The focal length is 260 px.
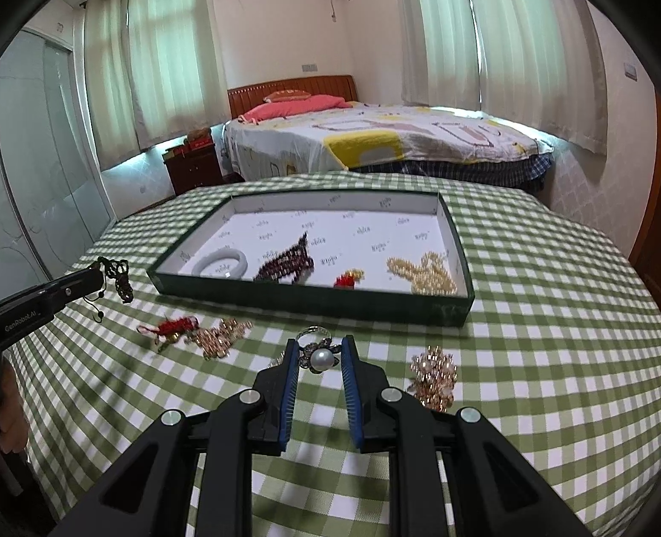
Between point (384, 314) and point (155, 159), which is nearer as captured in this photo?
point (384, 314)

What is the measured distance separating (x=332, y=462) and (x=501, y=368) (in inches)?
5.49

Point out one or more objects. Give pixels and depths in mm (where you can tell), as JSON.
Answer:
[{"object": "nightstand", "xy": [193, 166], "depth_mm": 1868}, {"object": "green checked tablecloth", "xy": [539, 330], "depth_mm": 175}, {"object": "dark red bead strand", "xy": [291, 265]}, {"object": "bed", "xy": [383, 139], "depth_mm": 609}, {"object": "tray", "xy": [319, 298], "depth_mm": 207}, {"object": "gold chain", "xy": [218, 335]}]

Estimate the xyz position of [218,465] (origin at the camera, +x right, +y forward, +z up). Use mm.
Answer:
(-26, 45, -47)

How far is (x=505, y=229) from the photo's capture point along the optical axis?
0.312 metres

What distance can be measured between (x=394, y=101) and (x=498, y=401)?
2.610 metres

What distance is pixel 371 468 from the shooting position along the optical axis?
11.8cm

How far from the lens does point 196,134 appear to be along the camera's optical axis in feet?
5.992

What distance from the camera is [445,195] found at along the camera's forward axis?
391 mm

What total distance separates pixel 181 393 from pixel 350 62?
3272 mm

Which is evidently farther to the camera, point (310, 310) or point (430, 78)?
point (430, 78)

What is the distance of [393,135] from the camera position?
0.619 meters

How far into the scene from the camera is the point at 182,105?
1.758 m

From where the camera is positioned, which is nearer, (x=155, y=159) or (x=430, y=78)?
(x=430, y=78)

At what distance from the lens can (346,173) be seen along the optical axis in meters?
0.569

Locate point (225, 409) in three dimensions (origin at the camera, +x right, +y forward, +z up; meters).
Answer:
(-0.032, 0.066, -0.043)

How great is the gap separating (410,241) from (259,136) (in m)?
1.011

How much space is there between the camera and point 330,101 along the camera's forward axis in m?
1.984
